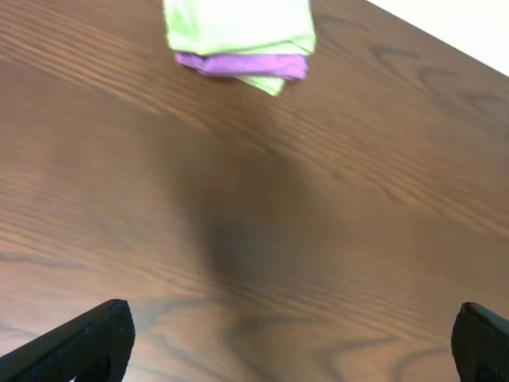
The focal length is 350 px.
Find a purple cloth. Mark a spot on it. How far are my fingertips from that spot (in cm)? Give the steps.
Where the fingertips would meet: pixel (285, 319), depth ~ 9.5 cm
Purple cloth: pixel (285, 66), depth ~ 41.5 cm
Ahead = object depth - fingertip depth = 41.5 - 9.5 = 32.0 cm
Right of the fingertips ~ -0.4 cm
Down from the fingertips ~ -18.6 cm
Straight-line distance = sqrt(ahead**2 + right**2 + down**2) = sqrt(32.0**2 + (-0.4)**2 + (-18.6)**2) = 37.0 cm
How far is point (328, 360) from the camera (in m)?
0.392
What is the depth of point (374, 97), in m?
0.539
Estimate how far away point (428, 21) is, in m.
0.636
